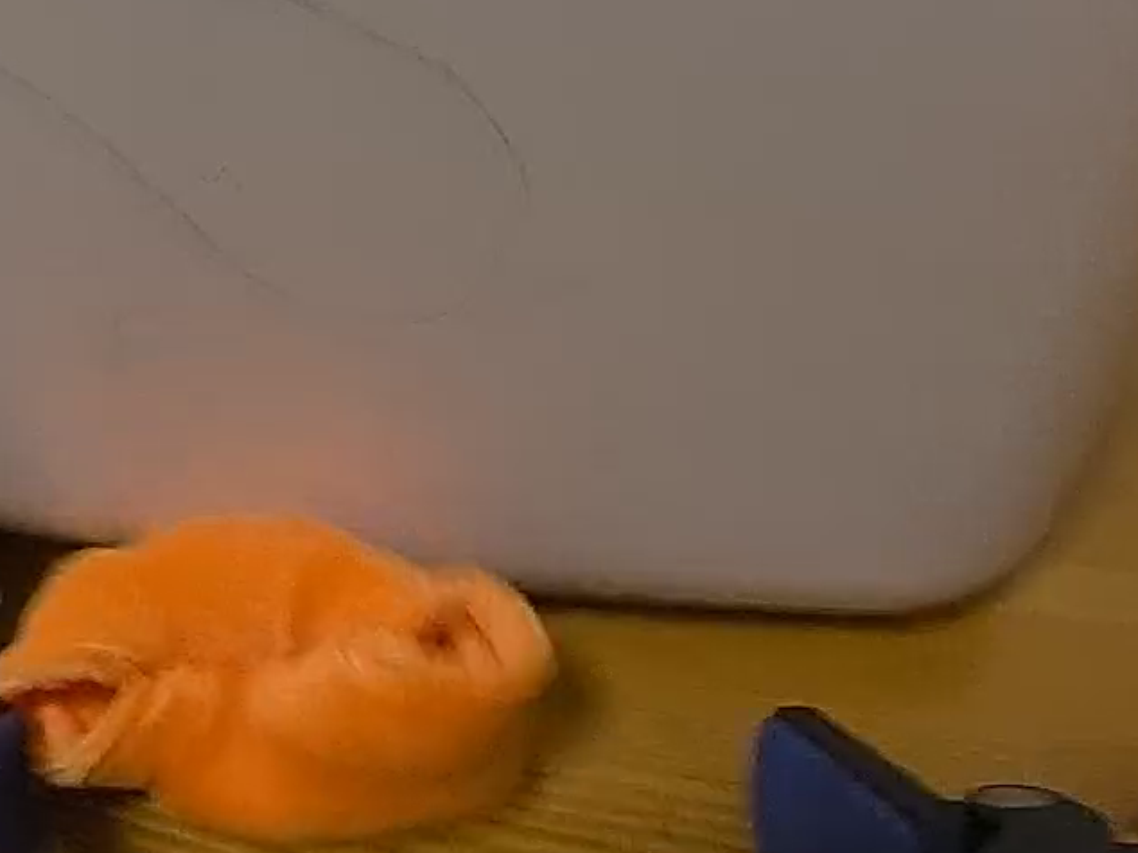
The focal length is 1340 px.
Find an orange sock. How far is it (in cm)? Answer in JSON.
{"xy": [286, 672], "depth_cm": 14.3}
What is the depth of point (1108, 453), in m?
0.209
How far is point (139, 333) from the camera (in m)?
0.142
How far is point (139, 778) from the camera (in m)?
0.144
